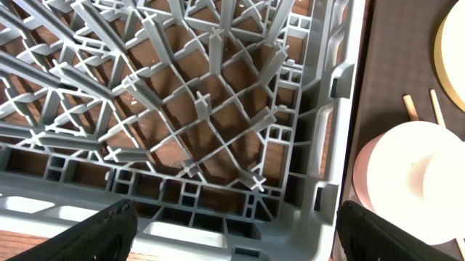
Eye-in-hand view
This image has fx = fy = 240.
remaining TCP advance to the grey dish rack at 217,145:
16 centimeters
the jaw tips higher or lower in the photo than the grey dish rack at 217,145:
lower
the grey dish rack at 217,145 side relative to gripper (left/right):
left
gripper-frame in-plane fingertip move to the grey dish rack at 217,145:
2 centimeters to the left, 6 centimeters down
